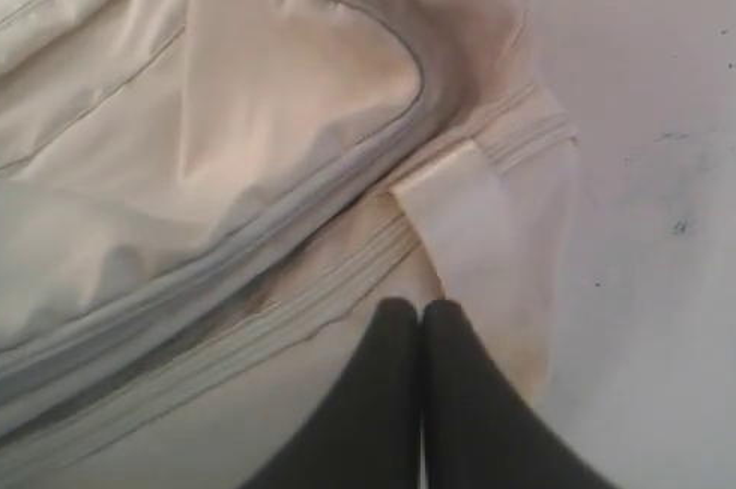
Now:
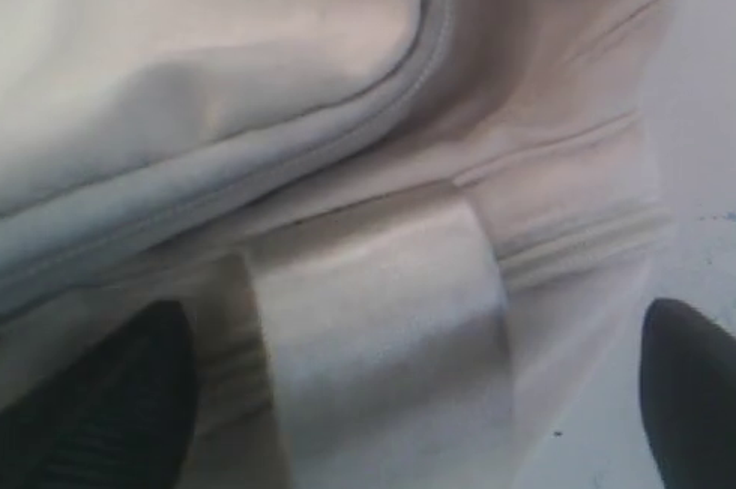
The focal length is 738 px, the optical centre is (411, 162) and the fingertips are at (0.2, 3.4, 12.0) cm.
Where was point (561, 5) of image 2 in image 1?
[484, 51]
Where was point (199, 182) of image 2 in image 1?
[352, 161]
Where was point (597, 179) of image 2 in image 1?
[523, 109]
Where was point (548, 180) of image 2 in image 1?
[501, 121]
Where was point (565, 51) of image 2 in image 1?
[493, 69]
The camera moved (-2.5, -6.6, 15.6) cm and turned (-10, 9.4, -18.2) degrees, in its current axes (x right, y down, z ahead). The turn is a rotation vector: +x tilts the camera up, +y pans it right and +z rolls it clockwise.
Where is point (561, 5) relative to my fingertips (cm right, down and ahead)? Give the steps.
Same point in image 1: (484, 51)
Lens distortion: small
With the camera's turn undone = (484, 51) rotated by (10, -9.4, 18.2) degrees = (418, -72)
Parallax in x = 418 - 561 = -143 px
Pixels from centre = 418 - 411 = 7 px
Depth = (focal length · move right - pixels from centre · move ahead) / parallax = (738 · (-2.5) - 7 · 15.6) / (-143) = (-1845 - 109.2) / (-143) = -1954.2 / (-143) = 13.7 cm
Right of the camera = (x - centre x) · depth / focal length = (561 - 411) · 13.7 / 738 = 2.8 cm
Down from the camera = (y - centre y) · depth / focal length = (5 - 162) · 13.7 / 738 = -2.9 cm
From the fingertips = (right, down, depth) - fingertips = (2.8, -2.9, 13.7) - (0.2, 3.4, 12.0) = (2.6, -6.3, 1.7) cm
Would the fingertips close on that exact spot? no
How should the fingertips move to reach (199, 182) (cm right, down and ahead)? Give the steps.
Same point in image 1: (352, 161)
Lens distortion: small
With the camera's turn undone = (352, 161) rotated by (10, -9.4, 18.2) degrees = (251, -8)
Parallax in y = -8 - 182 = -190 px
Pixels from centre = -8 - 162 = -170 px
Depth = (focal length · move down - pixels from centre · move ahead) / parallax = (738 · (-6.6) - (-170) · 15.6) / (-190) = (-4870.8 - (-2652)) / (-190) = -2218.8 / (-190) = 11.7 cm
Right of the camera = (x - centre x) · depth / focal length = (199 - 411) · 11.7 / 738 = -3.4 cm
Down from the camera = (y - centre y) · depth / focal length = (182 - 162) · 11.7 / 738 = 0.3 cm
From the fingertips = (right, down, depth) - fingertips = (-3.4, 0.3, 11.7) - (0.2, 3.4, 12.0) = (-3.6, -3.1, -0.3) cm
Would the fingertips close on that exact spot? no
